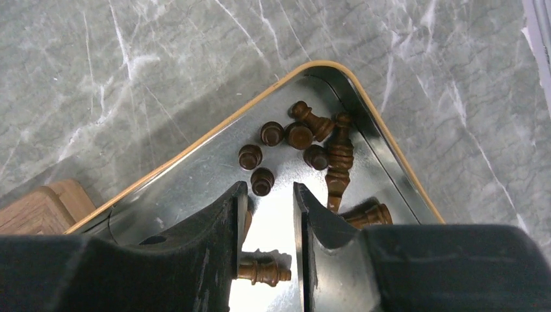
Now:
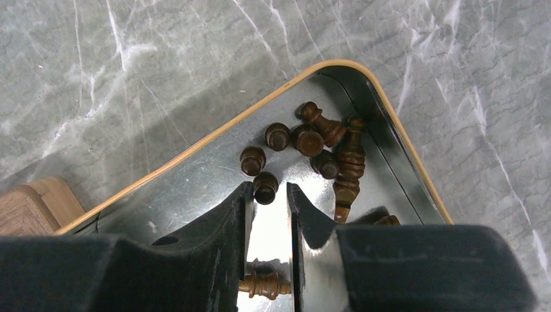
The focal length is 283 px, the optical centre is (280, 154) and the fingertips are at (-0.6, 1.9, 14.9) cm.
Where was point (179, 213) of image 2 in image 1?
[184, 209]
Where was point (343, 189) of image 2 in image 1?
[334, 180]
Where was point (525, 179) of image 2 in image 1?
[506, 166]
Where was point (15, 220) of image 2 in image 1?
[36, 218]
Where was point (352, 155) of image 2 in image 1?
[341, 148]
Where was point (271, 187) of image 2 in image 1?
[267, 181]
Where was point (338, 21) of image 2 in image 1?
[324, 27]
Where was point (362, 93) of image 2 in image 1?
[347, 91]
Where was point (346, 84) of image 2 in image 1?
[333, 83]
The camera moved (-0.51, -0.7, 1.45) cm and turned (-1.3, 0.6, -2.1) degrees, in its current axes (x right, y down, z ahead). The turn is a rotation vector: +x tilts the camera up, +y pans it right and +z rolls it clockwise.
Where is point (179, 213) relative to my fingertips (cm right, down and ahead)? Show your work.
Match in image 1: (184, 209)
Lens distortion: small
Corrected for the turn = (184, 209) rotated by (1.3, -0.6, 2.1) degrees = (179, 199)
Shift in y = 199 − 213 = -14 px
Pixels from centre = 199 − 154 = 45 px
Depth = (focal length × move down − pixels from centre × move ahead) / shift = (283 × (-0.7) − 45 × 1.45) / (-14) = (-198.1 − 65.25) / (-14) = -263.35 / (-14) = 18.8 cm
Right of the camera = (x − centre x) × depth / focal length = (179 − 280) × 18.8 / 283 = -6.7 cm
Down from the camera = (y − centre y) × depth / focal length = (213 − 154) × 18.8 / 283 = 3.9 cm
Offset = (right, down, depth) − fingertips = (-6.7, 3.9, 18.8) − (-0.6, 1.9, 14.9) = (-6.1, 2.0, 3.9) cm
Between the fingers? no
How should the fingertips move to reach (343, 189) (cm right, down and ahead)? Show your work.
Match in image 1: (334, 180)
Lens distortion: small
Corrected for the turn = (334, 180) rotated by (1.3, -0.6, 2.1) degrees = (330, 175)
Shift in y = 175 − 189 = -14 px
Pixels from centre = 175 − 154 = 21 px
Depth = (focal length × move down − pixels from centre × move ahead) / shift = (283 × (-0.7) − 21 × 1.45) / (-14) = (-198.1 − 30.45) / (-14) = -228.55 / (-14) = 16.3 cm
Right of the camera = (x − centre x) × depth / focal length = (343 − 280) × 16.3 / 283 = 3.6 cm
Down from the camera = (y − centre y) × depth / focal length = (189 − 154) × 16.3 / 283 = 2.0 cm
Offset = (right, down, depth) − fingertips = (3.6, 2.0, 16.3) − (-0.6, 1.9, 14.9) = (4.2, 0.1, 1.4) cm
Between the fingers? maybe
